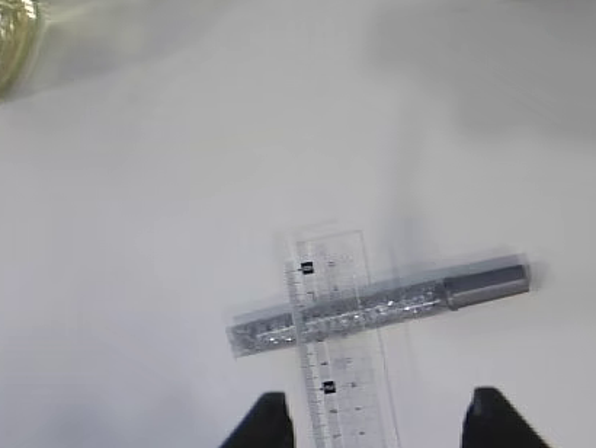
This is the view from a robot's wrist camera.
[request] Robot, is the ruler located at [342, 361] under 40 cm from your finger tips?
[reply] Yes.
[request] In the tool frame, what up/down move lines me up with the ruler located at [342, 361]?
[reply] Down 9.4 cm.
